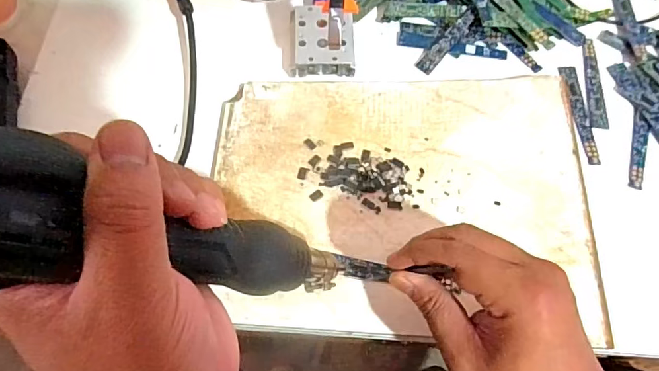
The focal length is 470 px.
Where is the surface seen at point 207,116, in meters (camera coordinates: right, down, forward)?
(-0.107, -0.061, 0.409)

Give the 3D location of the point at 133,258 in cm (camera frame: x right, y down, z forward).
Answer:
(-6.0, 2.3, 14.2)

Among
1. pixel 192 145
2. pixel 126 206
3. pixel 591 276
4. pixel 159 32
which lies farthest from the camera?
pixel 159 32

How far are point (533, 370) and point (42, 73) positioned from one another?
1.500 feet

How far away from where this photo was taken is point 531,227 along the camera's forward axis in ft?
1.210

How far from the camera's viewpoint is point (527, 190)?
15.03 inches

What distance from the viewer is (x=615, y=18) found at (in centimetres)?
46.6

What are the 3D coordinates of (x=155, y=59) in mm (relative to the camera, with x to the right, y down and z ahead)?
(-164, -118, 436)

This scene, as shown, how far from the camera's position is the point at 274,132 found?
15.66 inches

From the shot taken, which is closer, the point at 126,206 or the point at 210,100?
the point at 126,206

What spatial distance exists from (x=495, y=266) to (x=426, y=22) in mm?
288

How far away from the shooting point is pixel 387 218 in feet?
1.211

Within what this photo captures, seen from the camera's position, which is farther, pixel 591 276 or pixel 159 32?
pixel 159 32

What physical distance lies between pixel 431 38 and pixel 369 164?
15.5 cm

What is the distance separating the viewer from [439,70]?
0.439m

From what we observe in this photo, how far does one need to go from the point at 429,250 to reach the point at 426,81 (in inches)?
8.20

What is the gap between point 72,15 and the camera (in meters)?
0.456

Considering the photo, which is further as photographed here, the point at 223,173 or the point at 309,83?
the point at 309,83

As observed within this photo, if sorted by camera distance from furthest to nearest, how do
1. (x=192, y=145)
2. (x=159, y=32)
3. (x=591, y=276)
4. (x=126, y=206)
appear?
(x=159, y=32), (x=192, y=145), (x=591, y=276), (x=126, y=206)

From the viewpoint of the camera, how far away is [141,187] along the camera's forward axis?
144mm

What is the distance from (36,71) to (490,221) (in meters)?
0.421

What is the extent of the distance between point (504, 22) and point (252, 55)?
0.774 feet

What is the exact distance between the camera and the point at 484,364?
0.252 m
